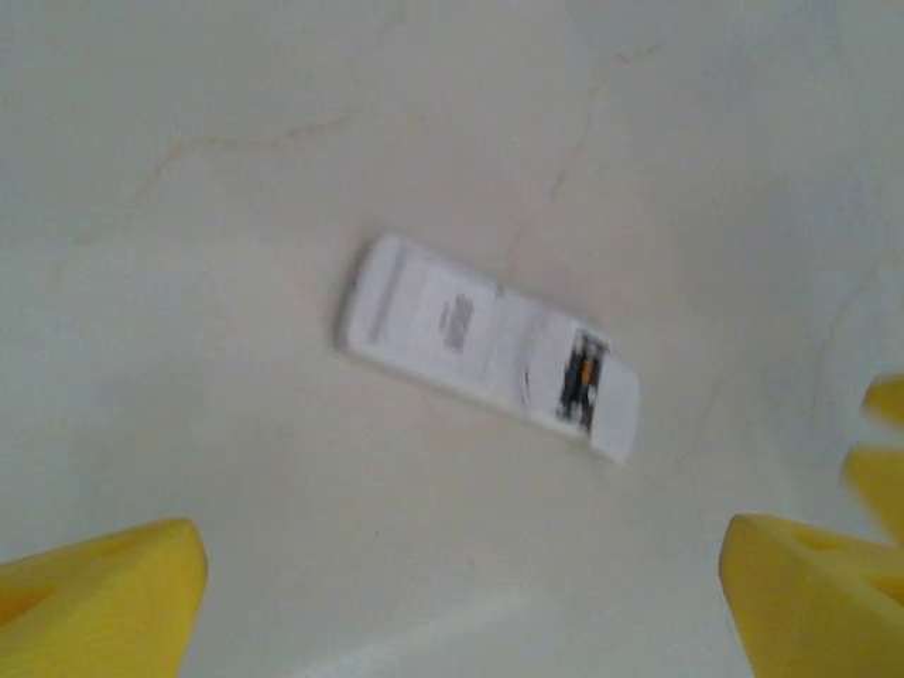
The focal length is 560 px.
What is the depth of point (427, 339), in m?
0.24
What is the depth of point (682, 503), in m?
0.33
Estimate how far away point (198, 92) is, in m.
0.22
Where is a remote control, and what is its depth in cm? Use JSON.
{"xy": [452, 332], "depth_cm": 24.4}
